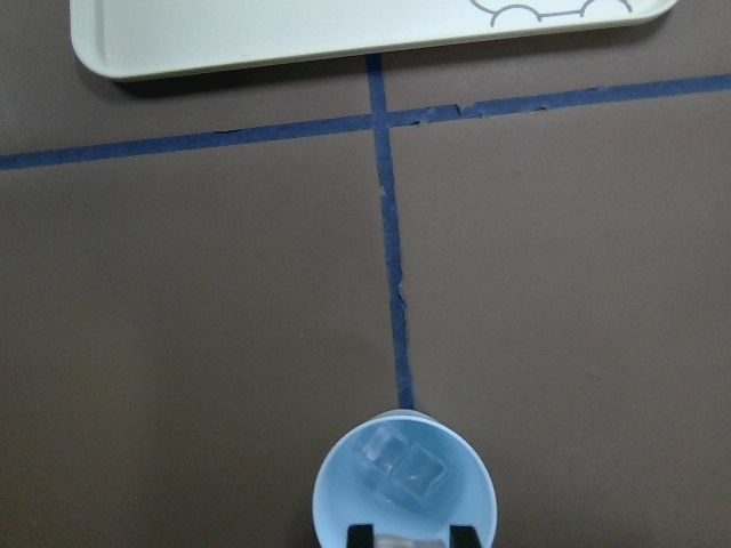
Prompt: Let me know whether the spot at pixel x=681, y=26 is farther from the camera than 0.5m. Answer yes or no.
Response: No

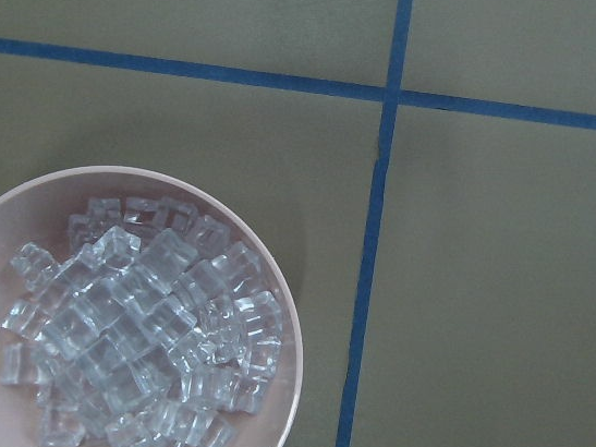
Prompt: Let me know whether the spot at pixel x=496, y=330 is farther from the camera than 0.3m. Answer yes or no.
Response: Yes

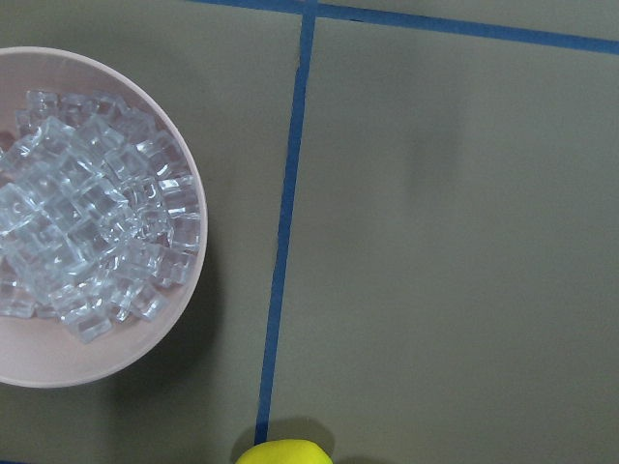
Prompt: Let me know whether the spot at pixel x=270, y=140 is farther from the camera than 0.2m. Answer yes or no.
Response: Yes

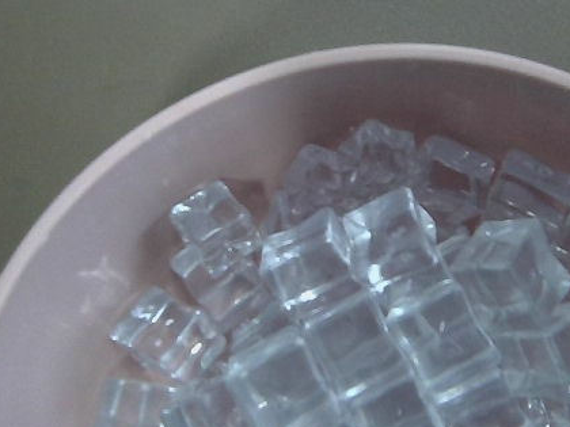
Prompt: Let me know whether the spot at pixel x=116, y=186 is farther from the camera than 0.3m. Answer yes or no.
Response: No

